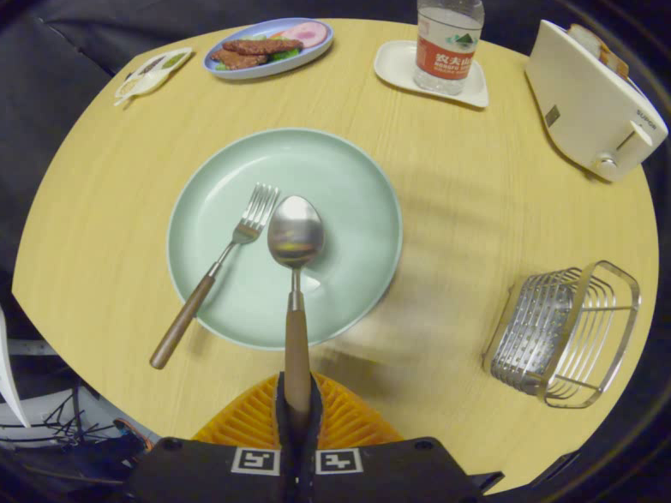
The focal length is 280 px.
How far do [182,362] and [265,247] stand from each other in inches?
5.87

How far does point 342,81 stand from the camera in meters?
0.285

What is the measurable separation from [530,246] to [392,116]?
208 mm

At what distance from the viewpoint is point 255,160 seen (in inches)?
9.77

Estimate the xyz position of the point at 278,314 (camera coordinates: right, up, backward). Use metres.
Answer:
(-0.045, -0.059, -0.214)

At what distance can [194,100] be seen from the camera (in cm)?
30.6

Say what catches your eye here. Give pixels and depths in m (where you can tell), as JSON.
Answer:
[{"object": "plate", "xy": [346, 189], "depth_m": 0.234}, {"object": "spoon", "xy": [296, 285]}, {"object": "fork", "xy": [246, 230], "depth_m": 0.234}, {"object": "holder", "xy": [564, 335]}]

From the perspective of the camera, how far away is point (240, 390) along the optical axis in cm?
20.0

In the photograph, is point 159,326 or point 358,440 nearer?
point 358,440

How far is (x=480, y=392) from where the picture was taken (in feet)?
0.602

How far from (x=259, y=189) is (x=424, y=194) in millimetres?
151

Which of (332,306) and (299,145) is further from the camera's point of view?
(299,145)

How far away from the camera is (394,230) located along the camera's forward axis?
0.205 metres

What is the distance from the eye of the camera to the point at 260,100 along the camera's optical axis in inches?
11.38

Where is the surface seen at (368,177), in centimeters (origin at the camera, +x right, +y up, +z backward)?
(2.9, 7.1, -22.5)

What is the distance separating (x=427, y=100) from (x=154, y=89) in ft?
1.484

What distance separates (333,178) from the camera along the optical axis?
9.36 inches

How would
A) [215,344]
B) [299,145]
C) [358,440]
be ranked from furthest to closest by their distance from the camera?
[299,145] → [215,344] → [358,440]
